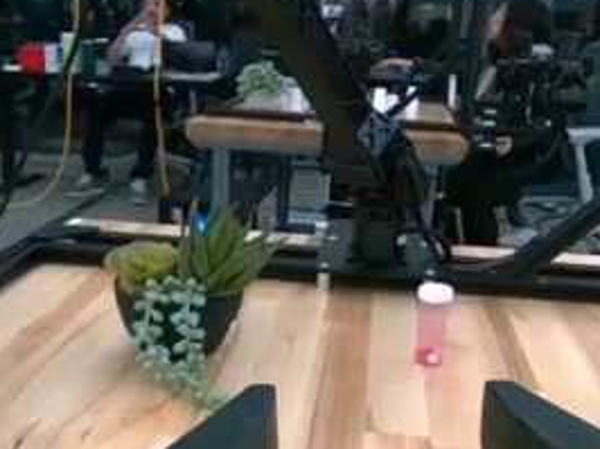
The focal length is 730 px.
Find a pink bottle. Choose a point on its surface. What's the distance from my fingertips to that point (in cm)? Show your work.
Where the fingertips would meet: pixel (389, 417), depth ≈ 11.0 cm
Pink bottle: pixel (434, 294), depth ≈ 58.6 cm
Ahead = object depth - fingertip depth = 58.6 - 11.0 = 47.6 cm
Right of the fingertips ≈ 8.0 cm
Down from the fingertips ≈ -1.5 cm
Distance = √(ahead² + right² + down²) = √(47.6² + 8.0² + (-1.5)²) = 48.3 cm
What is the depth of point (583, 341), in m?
0.654
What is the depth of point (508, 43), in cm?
259.4
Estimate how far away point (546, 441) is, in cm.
8.3
